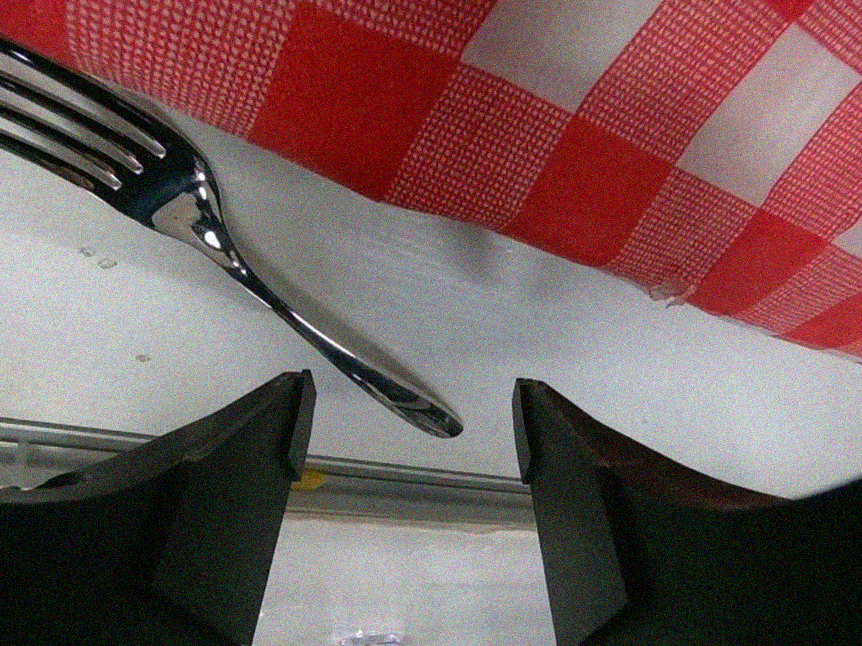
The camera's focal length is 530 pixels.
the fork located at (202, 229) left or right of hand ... left
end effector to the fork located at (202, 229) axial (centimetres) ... 1.8
